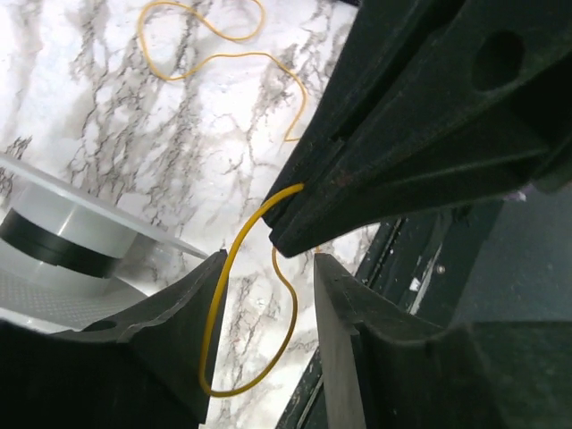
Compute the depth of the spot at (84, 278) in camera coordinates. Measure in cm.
23.7
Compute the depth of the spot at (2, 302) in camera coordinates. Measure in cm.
17.1
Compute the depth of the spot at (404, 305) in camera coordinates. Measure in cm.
44.8
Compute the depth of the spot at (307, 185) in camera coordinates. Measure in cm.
10.0
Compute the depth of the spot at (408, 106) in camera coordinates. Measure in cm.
7.1
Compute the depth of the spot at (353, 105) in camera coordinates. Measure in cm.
8.4
